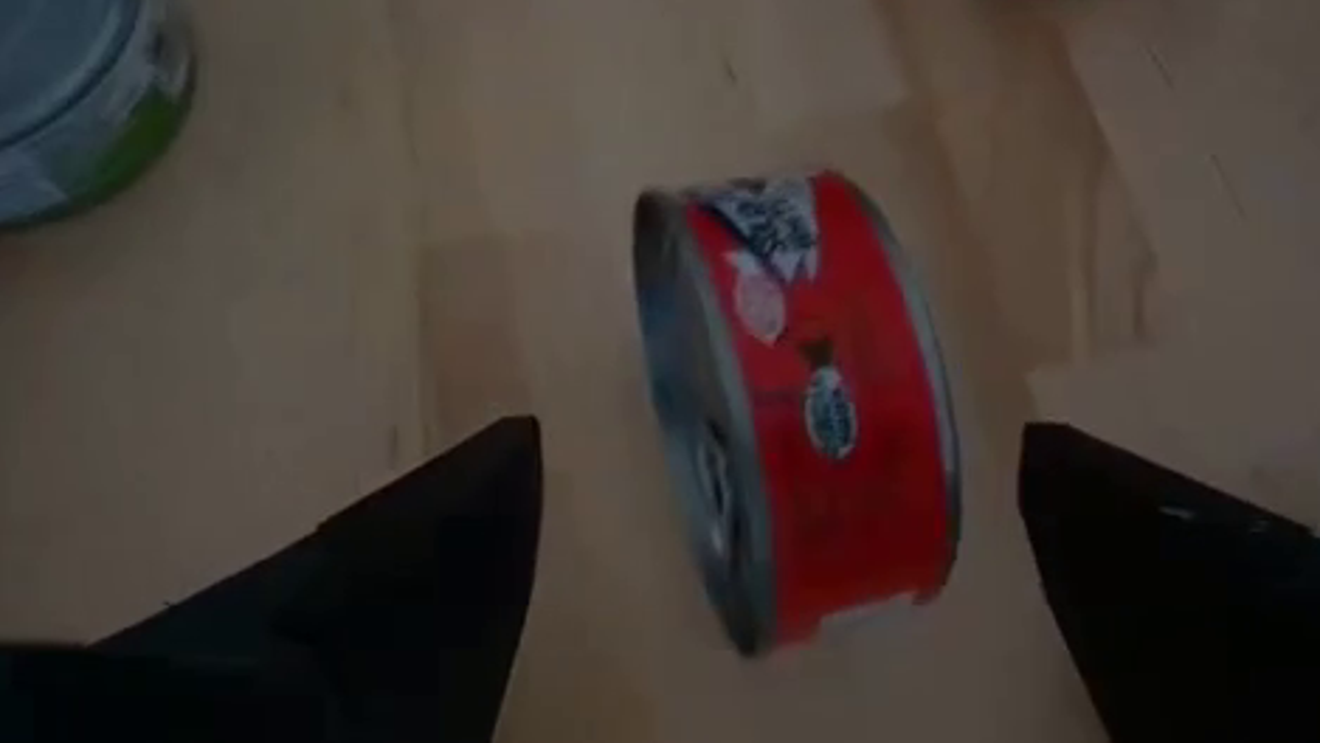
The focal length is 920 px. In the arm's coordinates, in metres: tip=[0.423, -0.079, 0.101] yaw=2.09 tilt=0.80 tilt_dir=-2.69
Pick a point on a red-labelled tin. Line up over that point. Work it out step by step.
Red-labelled tin: at (800, 401)
Spot straight below the gripper: (779, 508)
Offset right in the image ≈ 0.003 m
Offset up in the image ≈ 0.013 m
Image right, in the arm's axes = (cos(yaw), sin(yaw)) = (cos(2.09), sin(2.09)) = (-0.496, 0.868)
Image up, in the arm's axes = (-sin(yaw), cos(yaw)) = (-0.868, -0.496)
Move = offset right · image right + offset up · image up = 0.003 · (-0.496, 0.868) + 0.013 · (-0.868, -0.496) = (-0.013, -0.004) m
New position = tip + move = (0.423, -0.079) + (-0.013, -0.004) = (0.410, -0.083) m
Distance to move = √((-0.013)² + (-0.004)²) = 0.014 m
Already lined up (within 0.02 m)? 0.014 < 0.02, so yes
